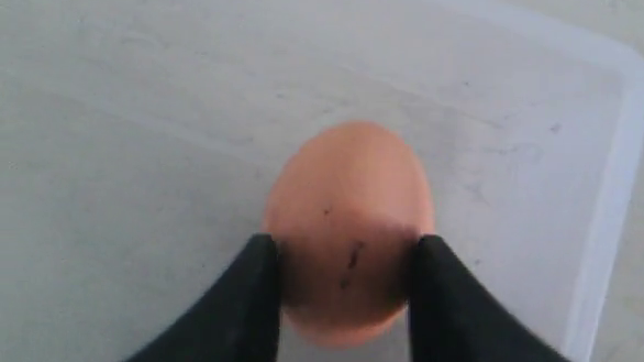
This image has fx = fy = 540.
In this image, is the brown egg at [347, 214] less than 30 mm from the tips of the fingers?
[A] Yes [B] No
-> [A]
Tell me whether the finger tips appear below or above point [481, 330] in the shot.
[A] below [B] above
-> [B]
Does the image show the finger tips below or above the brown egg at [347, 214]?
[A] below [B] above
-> [A]
